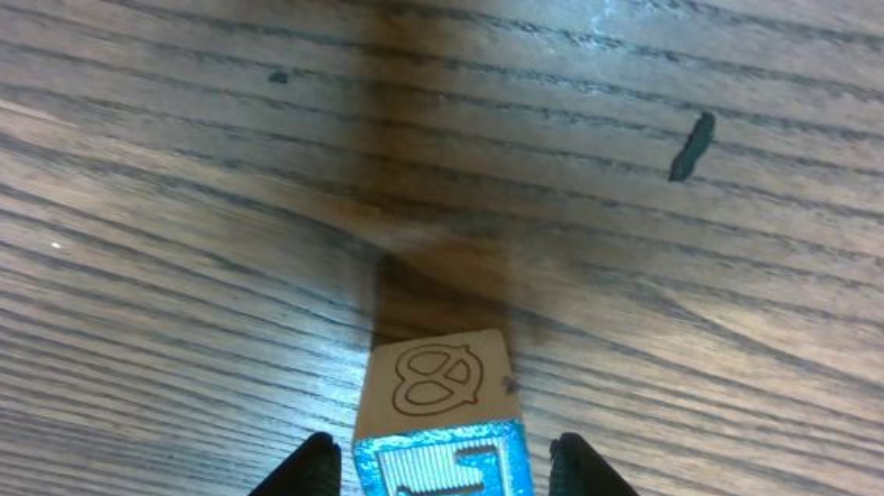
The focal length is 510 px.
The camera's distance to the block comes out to 9 cm.
